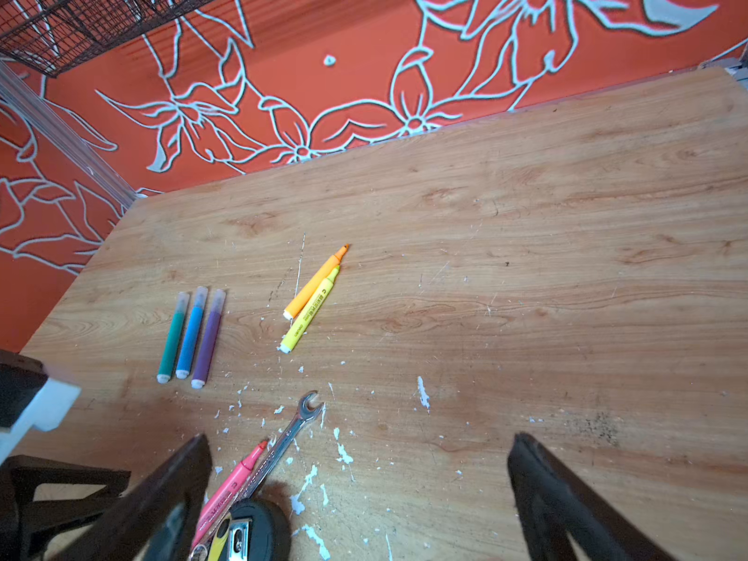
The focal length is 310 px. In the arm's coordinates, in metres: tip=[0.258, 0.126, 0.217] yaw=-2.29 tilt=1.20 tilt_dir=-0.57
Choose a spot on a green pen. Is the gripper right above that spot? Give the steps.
Green pen: pixel (169, 355)
Going straight down, the gripper lands at: (451, 515)
Gap right in the picture ≈ -0.339 m
Gap up in the picture ≈ 0.173 m
Picture right, in the arm's axes = (cos(yaw), sin(yaw)) = (cos(-2.29), sin(-2.29)) = (-0.659, -0.752)
Picture up, in the arm's axes = (-sin(yaw), cos(yaw)) = (0.752, -0.659)
Move = gap right × picture right + gap up × picture up = -0.339 × (-0.659, -0.752) + 0.173 × (0.752, -0.659) = (0.353, 0.141) m
Goal = tip + move = (0.258, 0.126) + (0.353, 0.141) = (0.611, 0.267) m
Length of the move = √(0.353² + 0.141²) = 0.380 m
Lined up (within 0.02 m)? 0.380 ≥ 0.02, so no
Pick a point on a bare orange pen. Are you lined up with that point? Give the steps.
Bare orange pen: pixel (300, 300)
Going straight down, the gripper lands at: (451, 515)
Gap right in the picture ≈ -0.146 m
Gap up in the picture ≈ 0.211 m
Picture right, in the arm's axes = (cos(yaw), sin(yaw)) = (cos(-2.29), sin(-2.29)) = (-0.659, -0.752)
Picture up, in the arm's axes = (-sin(yaw), cos(yaw)) = (0.752, -0.659)
Move = gap right × picture right + gap up × picture up = -0.146 × (-0.659, -0.752) + 0.211 × (0.752, -0.659) = (0.255, -0.029) m
Goal = tip + move = (0.258, 0.126) + (0.255, -0.029) = (0.513, 0.097) m
Length of the move = √(0.255² + (-0.029)²) = 0.257 m
Lined up (within 0.02 m)? 0.257 ≥ 0.02, so no
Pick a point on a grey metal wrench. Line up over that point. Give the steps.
Grey metal wrench: pixel (306, 413)
Going straight down, the gripper lands at: (451, 515)
Gap right in the picture ≈ -0.129 m
Gap up in the picture ≈ 0.082 m
Picture right, in the arm's axes = (cos(yaw), sin(yaw)) = (cos(-2.29), sin(-2.29)) = (-0.659, -0.752)
Picture up, in the arm's axes = (-sin(yaw), cos(yaw)) = (0.752, -0.659)
Move = gap right × picture right + gap up × picture up = -0.129 × (-0.659, -0.752) + 0.082 × (0.752, -0.659) = (0.147, 0.043) m
Goal = tip + move = (0.258, 0.126) + (0.147, 0.043) = (0.405, 0.169) m
Length of the move = √(0.147² + 0.043²) = 0.153 m
Lined up before the move (within 0.02 m)? 0.153 ≥ 0.02, so no
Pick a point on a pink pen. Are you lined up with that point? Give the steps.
Pink pen: pixel (216, 507)
Going straight down, the gripper lands at: (451, 515)
Gap right in the picture ≈ -0.210 m
Gap up in the picture ≈ 0.010 m
Picture right, in the arm's axes = (cos(yaw), sin(yaw)) = (cos(-2.29), sin(-2.29)) = (-0.659, -0.752)
Picture up, in the arm's axes = (-sin(yaw), cos(yaw)) = (0.752, -0.659)
Move = gap right × picture right + gap up × picture up = -0.210 × (-0.659, -0.752) + 0.010 × (0.752, -0.659) = (0.146, 0.151) m
Goal = tip + move = (0.258, 0.126) + (0.146, 0.151) = (0.404, 0.277) m
Length of the move = √(0.146² + 0.151²) = 0.210 m
Lined up (within 0.02 m)? 0.210 ≥ 0.02, so no
